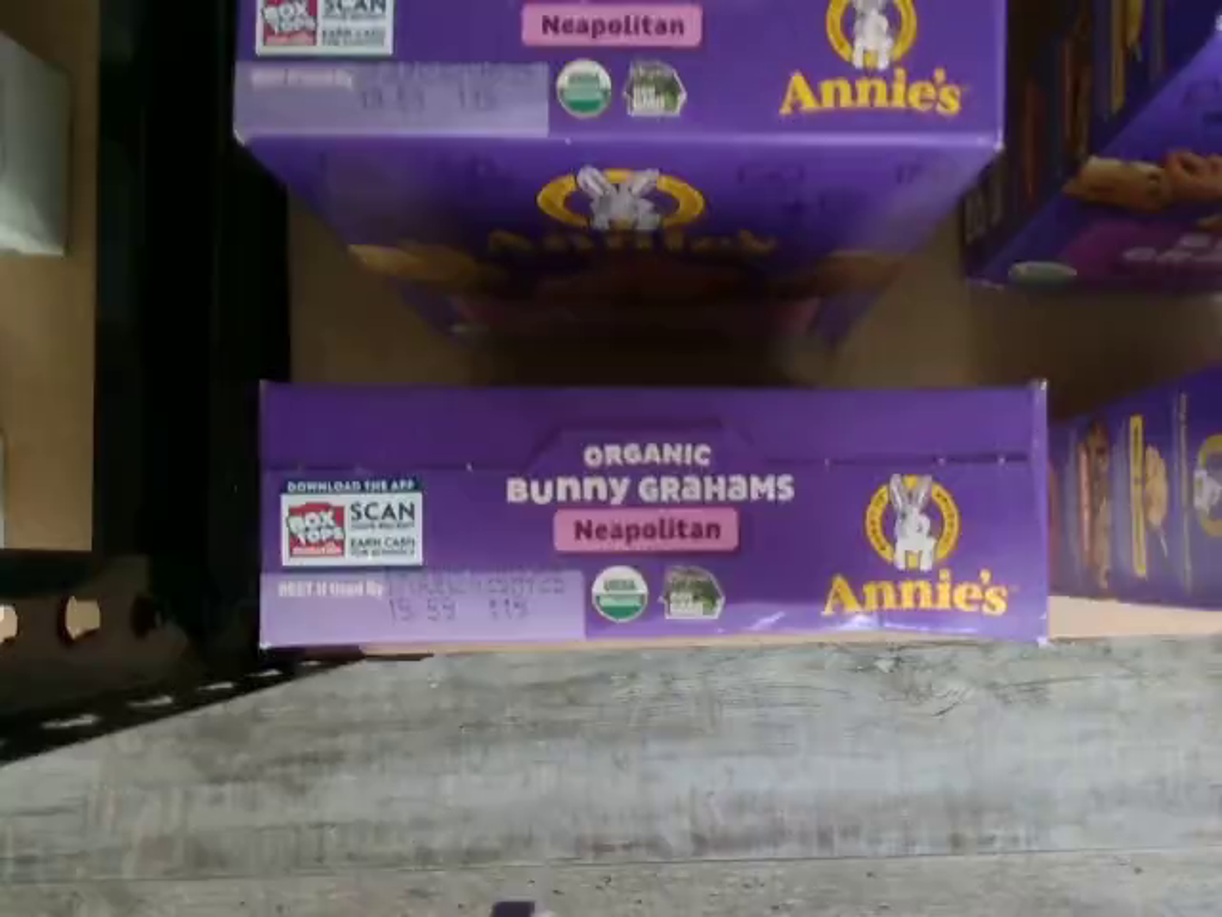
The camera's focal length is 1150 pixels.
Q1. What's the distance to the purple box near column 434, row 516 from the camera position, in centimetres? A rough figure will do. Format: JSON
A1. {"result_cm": 20}

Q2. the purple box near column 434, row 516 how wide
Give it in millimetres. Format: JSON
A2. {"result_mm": 43}

